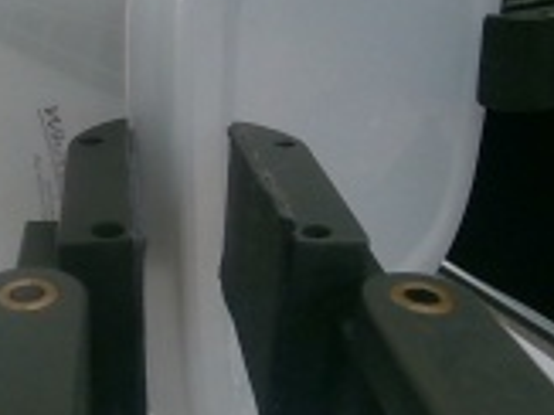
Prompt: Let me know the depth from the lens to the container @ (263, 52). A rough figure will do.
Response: 15 centimetres.

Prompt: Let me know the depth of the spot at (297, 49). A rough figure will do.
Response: 16 centimetres.

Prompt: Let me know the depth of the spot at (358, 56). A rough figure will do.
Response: 18 centimetres.

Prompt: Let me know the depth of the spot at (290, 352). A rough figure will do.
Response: 9 centimetres.

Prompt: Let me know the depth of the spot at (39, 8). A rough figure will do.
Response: 14 centimetres.

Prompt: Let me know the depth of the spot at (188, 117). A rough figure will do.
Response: 12 centimetres.

